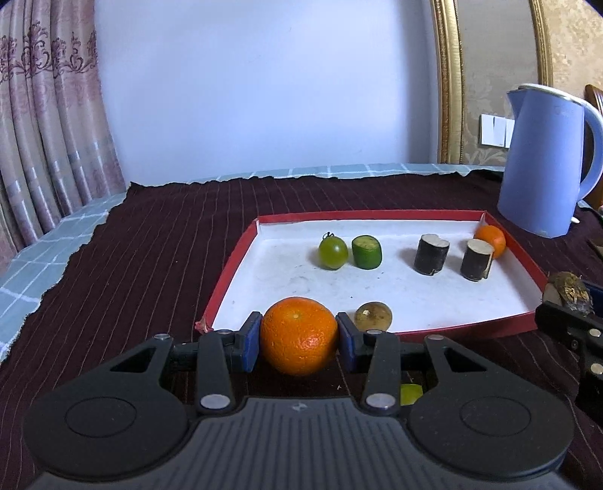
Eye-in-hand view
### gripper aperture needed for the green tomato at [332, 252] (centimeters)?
About 3.4 centimeters.

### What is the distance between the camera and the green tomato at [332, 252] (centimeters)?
Maybe 29.2 centimeters.

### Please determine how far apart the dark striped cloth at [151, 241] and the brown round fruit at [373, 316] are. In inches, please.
Around 14.0 inches.

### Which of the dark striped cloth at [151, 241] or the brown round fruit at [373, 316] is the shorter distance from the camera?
The brown round fruit is closer.

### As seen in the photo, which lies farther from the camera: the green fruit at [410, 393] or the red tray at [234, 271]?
It would be the red tray.

